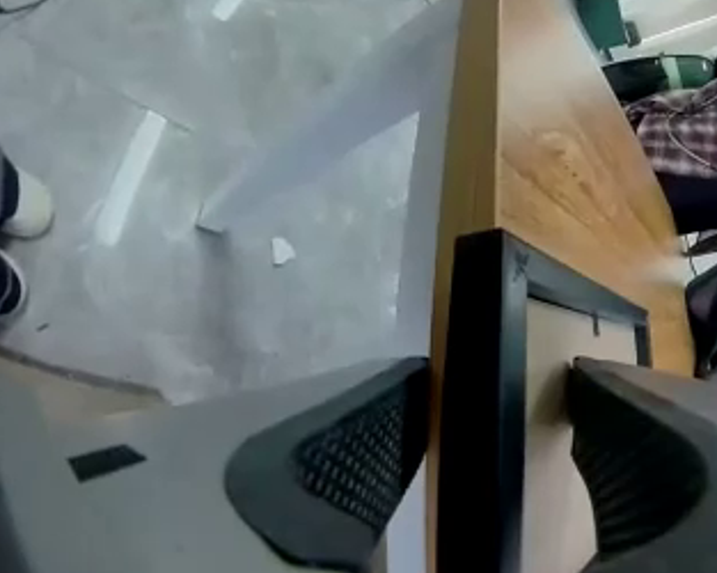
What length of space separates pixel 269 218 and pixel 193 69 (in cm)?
37.1

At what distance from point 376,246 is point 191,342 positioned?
537mm

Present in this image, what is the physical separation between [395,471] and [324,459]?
3.7 cm

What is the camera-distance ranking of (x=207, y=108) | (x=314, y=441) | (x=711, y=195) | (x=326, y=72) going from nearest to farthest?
1. (x=314, y=441)
2. (x=711, y=195)
3. (x=207, y=108)
4. (x=326, y=72)

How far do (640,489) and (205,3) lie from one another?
1025 mm

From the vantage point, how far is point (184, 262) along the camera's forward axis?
74.1 cm

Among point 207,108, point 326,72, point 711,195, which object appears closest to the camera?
point 711,195

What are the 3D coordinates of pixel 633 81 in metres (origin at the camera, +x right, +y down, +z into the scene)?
(0.597, -0.450, 0.515)

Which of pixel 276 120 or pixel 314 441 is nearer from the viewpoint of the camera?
pixel 314 441

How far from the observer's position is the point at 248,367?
82.5 cm

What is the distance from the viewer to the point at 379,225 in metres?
1.044

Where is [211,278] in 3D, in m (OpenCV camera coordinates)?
(-0.309, -0.008, 0.779)

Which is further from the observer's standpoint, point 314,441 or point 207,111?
point 207,111

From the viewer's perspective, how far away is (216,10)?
69.6cm

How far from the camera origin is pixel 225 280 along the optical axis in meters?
0.796

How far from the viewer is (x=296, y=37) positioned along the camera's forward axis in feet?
2.721

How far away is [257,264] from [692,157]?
927 mm

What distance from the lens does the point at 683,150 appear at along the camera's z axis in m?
0.388

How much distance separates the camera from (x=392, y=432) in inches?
4.18

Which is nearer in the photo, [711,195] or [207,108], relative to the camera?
[711,195]

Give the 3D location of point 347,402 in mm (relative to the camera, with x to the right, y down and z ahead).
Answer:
(-4, 29, 93)

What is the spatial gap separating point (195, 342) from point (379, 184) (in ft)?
2.099

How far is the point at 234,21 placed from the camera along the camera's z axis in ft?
2.381
